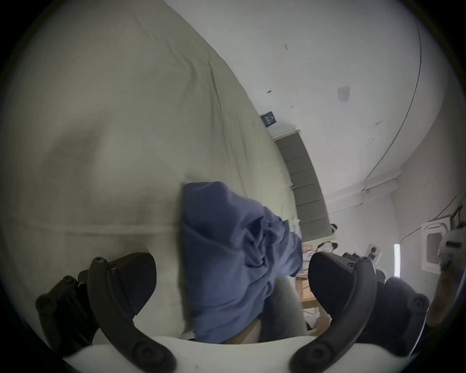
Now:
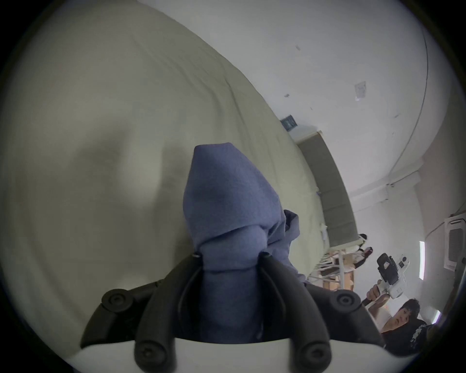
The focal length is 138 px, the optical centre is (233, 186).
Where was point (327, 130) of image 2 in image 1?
[305, 129]
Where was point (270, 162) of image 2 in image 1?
[239, 135]
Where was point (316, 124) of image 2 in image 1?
[295, 123]
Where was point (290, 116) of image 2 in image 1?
[270, 112]
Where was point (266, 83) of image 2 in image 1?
[250, 76]
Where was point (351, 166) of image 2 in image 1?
[327, 169]
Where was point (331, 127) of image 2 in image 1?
[310, 128]
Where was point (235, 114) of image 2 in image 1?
[208, 84]
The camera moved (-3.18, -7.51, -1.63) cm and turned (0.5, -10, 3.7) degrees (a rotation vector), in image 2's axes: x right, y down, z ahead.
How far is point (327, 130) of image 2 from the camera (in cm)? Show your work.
Match in image 1: (305, 129)
Lens distortion: too large to triangulate
Depth ~ 127.8 cm
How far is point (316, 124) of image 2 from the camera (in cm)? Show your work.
Match in image 1: (295, 123)
Lens distortion: too large to triangulate
Depth ~ 122.4 cm
